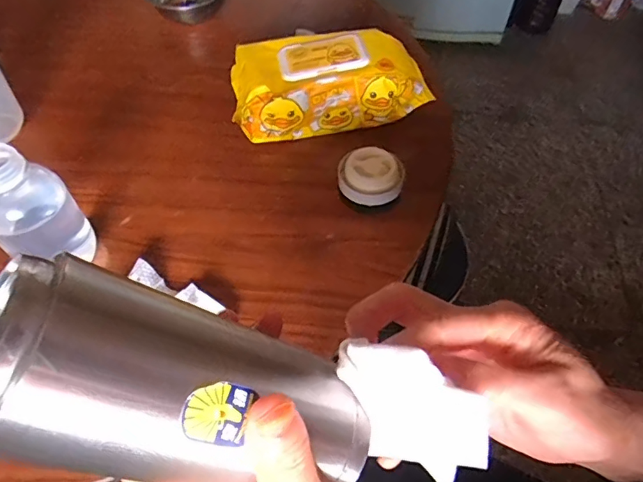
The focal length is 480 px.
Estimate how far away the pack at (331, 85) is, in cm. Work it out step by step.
Edges: (232, 119), (429, 88)
Real span ≈ 23.5 cm
Span in pixels = √((429 - 232)² + (119 - 88)²) = 199 px
Depth = focal length × real span / span in pixels = 480 × 23.5 / 199 = 56.7 cm
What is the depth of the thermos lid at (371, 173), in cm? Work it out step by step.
Edges: (337, 176), (404, 176)
Real span ≈ 7.0 cm
Span in pixels = 404 - 337 = 67 px
Depth = focal length × real span / span in pixels = 480 × 7.0 / 67 = 50.1 cm
